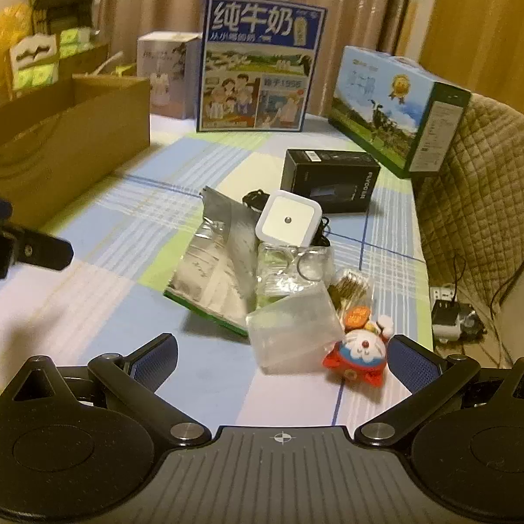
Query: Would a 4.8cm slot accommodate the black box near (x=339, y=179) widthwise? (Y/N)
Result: N
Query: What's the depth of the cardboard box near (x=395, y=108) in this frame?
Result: 54.1cm
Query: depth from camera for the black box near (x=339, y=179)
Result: 42.0cm
